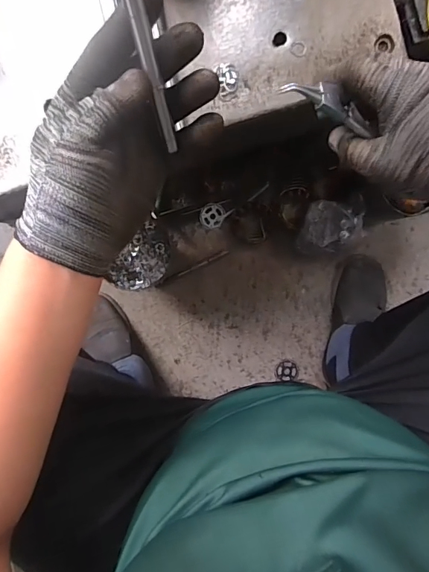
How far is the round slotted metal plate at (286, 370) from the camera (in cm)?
86.9
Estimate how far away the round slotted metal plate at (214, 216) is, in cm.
83.5
